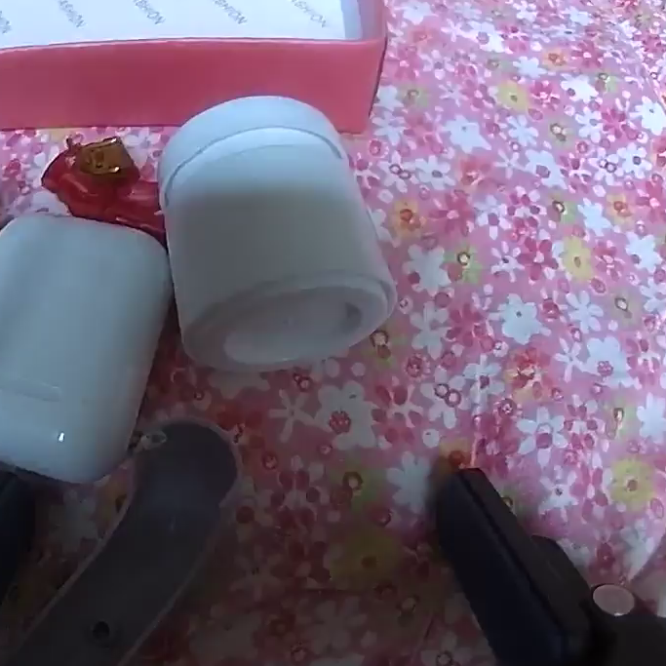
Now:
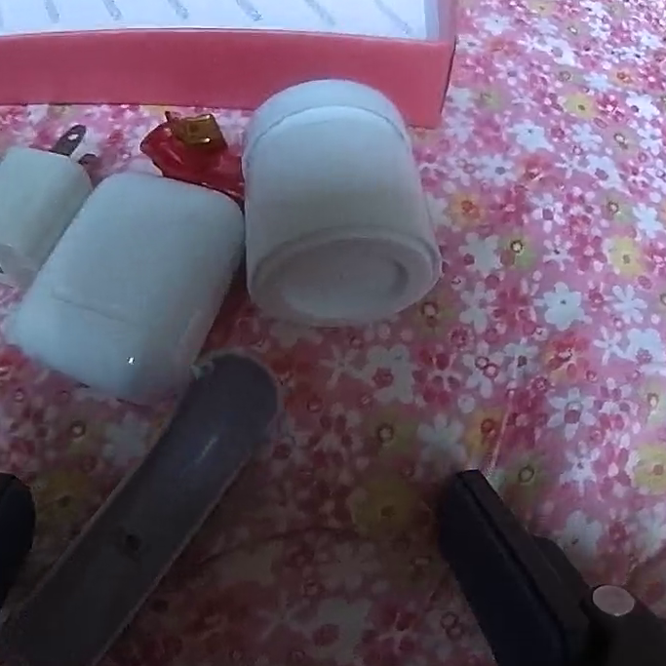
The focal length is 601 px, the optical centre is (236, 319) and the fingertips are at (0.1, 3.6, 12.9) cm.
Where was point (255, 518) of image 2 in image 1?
[228, 591]
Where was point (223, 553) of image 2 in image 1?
[199, 632]
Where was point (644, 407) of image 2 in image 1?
[610, 422]
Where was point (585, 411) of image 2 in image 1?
[556, 433]
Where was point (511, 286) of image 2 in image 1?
[462, 302]
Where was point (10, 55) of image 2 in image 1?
out of view
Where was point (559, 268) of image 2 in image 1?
[510, 279]
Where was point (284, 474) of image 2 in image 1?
[251, 539]
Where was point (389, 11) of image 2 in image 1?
[303, 4]
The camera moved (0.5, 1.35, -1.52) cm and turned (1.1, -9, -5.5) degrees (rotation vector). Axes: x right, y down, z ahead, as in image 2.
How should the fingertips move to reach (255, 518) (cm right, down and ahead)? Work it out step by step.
Match in image 1: (228, 591)
Lens distortion: too large to triangulate
Estimated depth ≈ 12.4 cm
Right of the camera ≈ 0.4 cm
Down from the camera ≈ 4.3 cm
Offset = (right, down, depth) - fingertips = (0.4, 4.3, 12.4) - (0.1, 3.6, 12.9) = (0.3, 0.7, -0.5) cm
Is that point where the fingertips would close? yes
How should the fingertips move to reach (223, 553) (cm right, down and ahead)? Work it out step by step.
Match in image 1: (199, 632)
Lens distortion: too large to triangulate
Estimated depth ≈ 12.0 cm
Right of the camera ≈ -0.3 cm
Down from the camera ≈ 4.9 cm
Offset = (right, down, depth) - fingertips = (-0.3, 4.9, 12.0) - (0.1, 3.6, 12.9) = (-0.4, 1.3, -0.9) cm
Is that point where the fingertips would close? maybe
